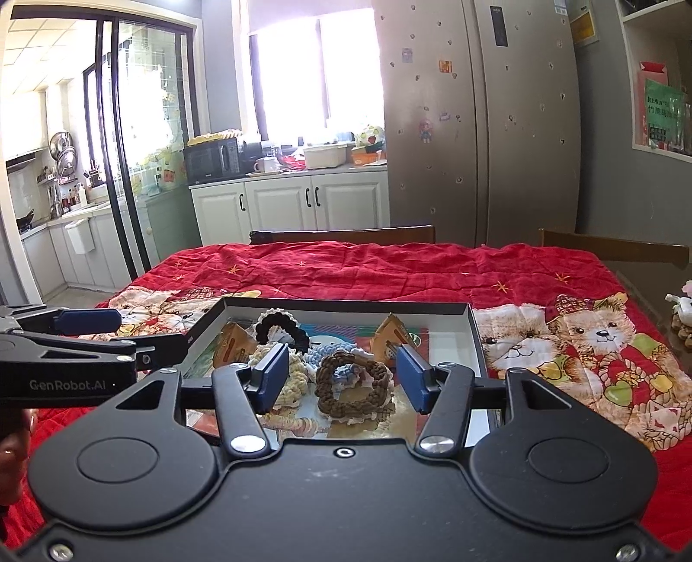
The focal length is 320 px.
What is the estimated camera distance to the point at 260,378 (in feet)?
0.31

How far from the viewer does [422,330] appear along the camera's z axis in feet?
1.21

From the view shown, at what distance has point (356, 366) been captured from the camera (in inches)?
11.85

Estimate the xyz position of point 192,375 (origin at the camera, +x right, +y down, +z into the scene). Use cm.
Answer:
(-17.1, 11.7, 32.3)

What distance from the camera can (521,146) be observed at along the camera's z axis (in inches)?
45.77

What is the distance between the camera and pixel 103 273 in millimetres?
2318

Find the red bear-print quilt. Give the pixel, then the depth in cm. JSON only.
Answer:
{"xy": [389, 268], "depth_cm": 54.1}

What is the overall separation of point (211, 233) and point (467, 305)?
82.16 inches

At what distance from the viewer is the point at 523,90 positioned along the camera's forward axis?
1.06 meters

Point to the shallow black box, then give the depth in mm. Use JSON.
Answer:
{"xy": [475, 342], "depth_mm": 303}

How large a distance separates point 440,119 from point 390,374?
4.039 feet

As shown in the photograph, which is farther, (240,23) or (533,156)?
(240,23)

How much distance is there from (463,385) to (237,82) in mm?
2493

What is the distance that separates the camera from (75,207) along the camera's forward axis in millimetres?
2603

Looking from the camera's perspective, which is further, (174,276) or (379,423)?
(174,276)

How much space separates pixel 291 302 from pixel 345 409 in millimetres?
180

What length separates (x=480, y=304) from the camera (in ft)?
1.35

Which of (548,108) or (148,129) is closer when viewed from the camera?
(548,108)

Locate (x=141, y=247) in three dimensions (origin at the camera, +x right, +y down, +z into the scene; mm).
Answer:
(-1254, -148, 1712)
